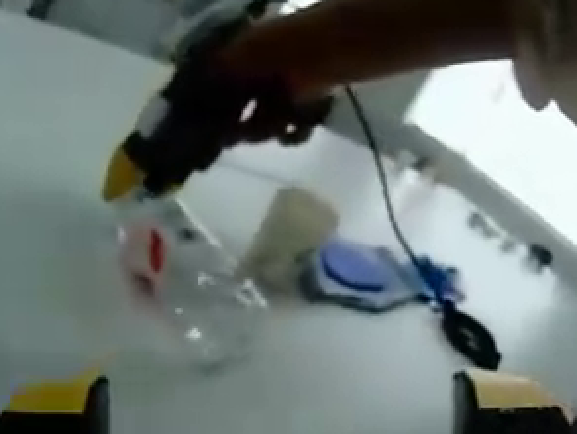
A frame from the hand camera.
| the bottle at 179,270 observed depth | 10.9 inches |
